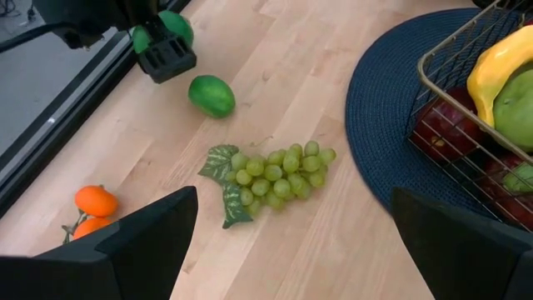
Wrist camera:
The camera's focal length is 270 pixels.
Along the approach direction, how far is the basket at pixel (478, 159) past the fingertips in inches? The basket is 6.3 in ahead.
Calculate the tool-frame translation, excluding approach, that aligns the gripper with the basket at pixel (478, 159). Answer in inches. Move 8.1 in to the right and 1.8 in down.
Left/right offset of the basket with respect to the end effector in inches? Just about 8.1 in to the right.
